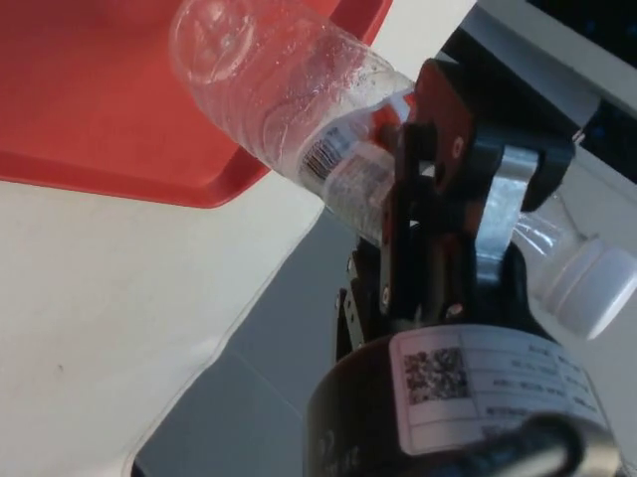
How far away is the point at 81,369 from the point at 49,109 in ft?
0.93

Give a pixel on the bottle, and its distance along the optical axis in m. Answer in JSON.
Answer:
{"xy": [288, 88], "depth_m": 0.241}

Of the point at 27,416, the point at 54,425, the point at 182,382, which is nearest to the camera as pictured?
the point at 27,416

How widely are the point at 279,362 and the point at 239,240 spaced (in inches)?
34.93

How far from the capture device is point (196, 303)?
61.0 cm

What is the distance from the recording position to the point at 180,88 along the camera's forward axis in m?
0.37

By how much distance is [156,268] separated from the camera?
501mm

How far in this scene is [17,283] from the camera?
0.38 metres

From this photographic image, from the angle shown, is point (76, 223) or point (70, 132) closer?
point (70, 132)

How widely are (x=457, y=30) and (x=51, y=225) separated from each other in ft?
3.52

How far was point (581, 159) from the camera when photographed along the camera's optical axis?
44.11 inches

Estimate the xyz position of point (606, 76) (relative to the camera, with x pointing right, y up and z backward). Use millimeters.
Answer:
(619, 375, -1320)

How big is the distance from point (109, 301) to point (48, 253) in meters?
0.10

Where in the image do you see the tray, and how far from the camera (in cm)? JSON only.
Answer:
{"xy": [100, 98], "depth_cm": 32.7}

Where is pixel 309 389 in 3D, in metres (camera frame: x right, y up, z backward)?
(-0.026, -0.324, -1.397)

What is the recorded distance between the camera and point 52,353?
46.7cm

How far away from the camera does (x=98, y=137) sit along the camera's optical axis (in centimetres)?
34.5

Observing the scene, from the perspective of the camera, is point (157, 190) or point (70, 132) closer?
point (70, 132)

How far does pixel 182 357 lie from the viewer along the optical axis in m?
0.68
